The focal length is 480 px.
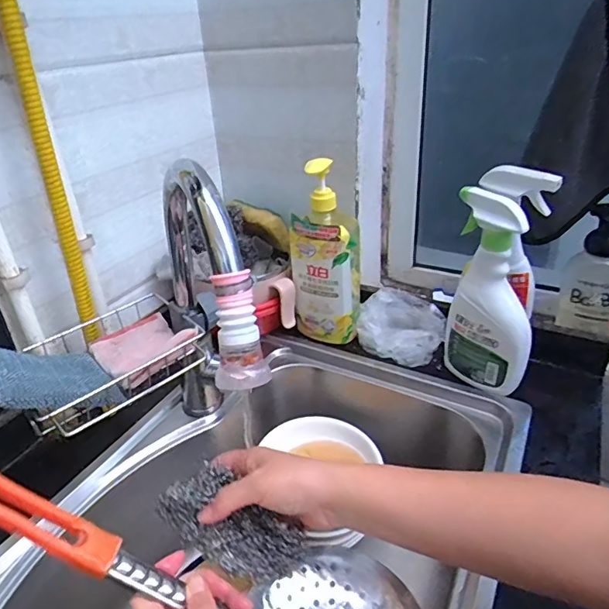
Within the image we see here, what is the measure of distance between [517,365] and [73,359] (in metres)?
0.499

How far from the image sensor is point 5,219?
1.649ft

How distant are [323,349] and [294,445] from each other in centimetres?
14.3

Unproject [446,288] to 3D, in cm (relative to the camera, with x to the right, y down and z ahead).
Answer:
(24.0, -2.8, 81.7)

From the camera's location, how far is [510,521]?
336 mm

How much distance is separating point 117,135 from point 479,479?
1.846 ft

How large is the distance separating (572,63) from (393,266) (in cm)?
39.6

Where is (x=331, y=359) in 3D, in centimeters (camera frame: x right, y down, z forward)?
(3.8, 7.8, 69.2)

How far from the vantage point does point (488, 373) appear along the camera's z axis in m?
0.606

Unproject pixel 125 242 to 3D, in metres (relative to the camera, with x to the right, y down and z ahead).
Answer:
(-0.246, -0.085, 0.649)

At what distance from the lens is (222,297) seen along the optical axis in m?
0.337

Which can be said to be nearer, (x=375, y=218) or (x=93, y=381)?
(x=93, y=381)

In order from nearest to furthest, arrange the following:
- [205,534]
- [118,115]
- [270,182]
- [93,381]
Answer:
1. [205,534]
2. [93,381]
3. [118,115]
4. [270,182]

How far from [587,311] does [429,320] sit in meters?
0.203

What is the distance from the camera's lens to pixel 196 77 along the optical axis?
2.298ft

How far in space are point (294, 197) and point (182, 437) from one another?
16.14 inches

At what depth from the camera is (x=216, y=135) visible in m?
0.770

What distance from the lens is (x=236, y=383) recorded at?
34.3 cm

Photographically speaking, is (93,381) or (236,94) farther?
(236,94)

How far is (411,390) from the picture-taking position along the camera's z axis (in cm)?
63.7

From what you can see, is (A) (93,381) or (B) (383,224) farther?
(B) (383,224)

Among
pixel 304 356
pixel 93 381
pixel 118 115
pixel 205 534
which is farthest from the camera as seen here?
pixel 304 356

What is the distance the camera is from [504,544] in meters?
0.338
